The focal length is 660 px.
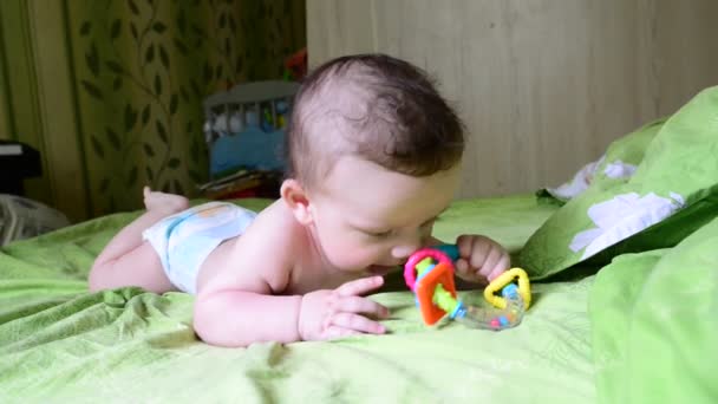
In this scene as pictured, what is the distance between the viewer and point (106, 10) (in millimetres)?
2439

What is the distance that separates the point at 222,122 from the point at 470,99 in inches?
41.8

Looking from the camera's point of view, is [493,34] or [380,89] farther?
[493,34]

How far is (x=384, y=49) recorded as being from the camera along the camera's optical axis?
2332 millimetres

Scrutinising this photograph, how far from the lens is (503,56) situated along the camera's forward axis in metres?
2.16

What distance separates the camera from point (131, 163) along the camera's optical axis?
2557 millimetres

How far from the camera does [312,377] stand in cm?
58

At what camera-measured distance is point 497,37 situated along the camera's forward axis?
2.16 meters

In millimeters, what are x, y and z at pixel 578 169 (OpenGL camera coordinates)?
(698, 104, -2098)

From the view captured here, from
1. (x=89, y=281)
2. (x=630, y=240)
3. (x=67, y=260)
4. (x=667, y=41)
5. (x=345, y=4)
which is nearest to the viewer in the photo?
(x=630, y=240)

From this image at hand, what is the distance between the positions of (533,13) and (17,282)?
1.69 meters

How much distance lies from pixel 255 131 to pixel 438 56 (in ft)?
2.66

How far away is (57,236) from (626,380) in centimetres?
144

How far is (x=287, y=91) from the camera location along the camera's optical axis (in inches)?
105

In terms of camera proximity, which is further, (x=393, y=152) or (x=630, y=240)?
(x=630, y=240)

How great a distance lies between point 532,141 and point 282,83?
1069mm

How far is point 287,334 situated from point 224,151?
6.58 ft

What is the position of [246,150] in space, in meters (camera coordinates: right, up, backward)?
(-0.45, 0.20, -2.60)

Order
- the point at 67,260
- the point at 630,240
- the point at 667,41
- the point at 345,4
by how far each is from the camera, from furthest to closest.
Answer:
the point at 345,4
the point at 667,41
the point at 67,260
the point at 630,240

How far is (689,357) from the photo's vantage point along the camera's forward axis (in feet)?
1.33

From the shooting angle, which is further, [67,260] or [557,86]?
[557,86]

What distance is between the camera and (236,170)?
2.58m

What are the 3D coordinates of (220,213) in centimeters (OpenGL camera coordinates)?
(-24, -2, -112)
